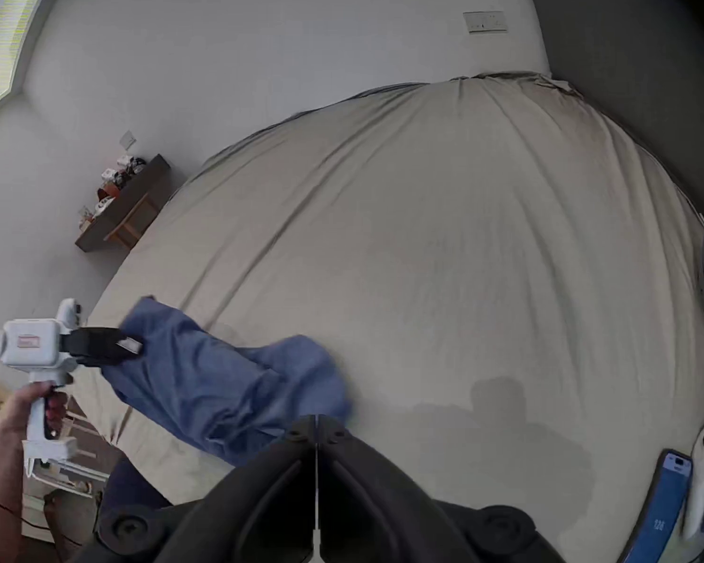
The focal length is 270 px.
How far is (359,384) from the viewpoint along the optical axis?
0.953 feet

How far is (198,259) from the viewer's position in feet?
2.031

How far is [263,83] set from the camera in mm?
1083

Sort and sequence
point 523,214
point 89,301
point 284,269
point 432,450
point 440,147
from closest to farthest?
point 432,450 < point 523,214 < point 284,269 < point 440,147 < point 89,301

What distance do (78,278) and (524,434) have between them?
108.62 inches

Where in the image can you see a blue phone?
(651, 518)

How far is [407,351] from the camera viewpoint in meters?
0.298

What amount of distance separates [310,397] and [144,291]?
0.719m

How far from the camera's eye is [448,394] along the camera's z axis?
25.3cm

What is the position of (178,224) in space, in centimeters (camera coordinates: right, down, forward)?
(-66.5, -23.9, 88.5)

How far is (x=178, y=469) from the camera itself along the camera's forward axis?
0.268 metres

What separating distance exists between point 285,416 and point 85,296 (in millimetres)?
2516

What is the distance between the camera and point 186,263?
2.089ft

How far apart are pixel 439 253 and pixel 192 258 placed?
23.99 inches

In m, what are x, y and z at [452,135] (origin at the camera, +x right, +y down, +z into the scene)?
(0.257, -0.363, 0.584)

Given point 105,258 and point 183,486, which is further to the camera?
point 105,258

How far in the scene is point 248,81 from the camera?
1073 millimetres

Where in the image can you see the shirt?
[225, 386]

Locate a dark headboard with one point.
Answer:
(627, 44)

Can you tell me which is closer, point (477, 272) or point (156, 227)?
point (477, 272)

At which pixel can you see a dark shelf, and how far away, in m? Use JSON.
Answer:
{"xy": [127, 205], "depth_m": 1.231}
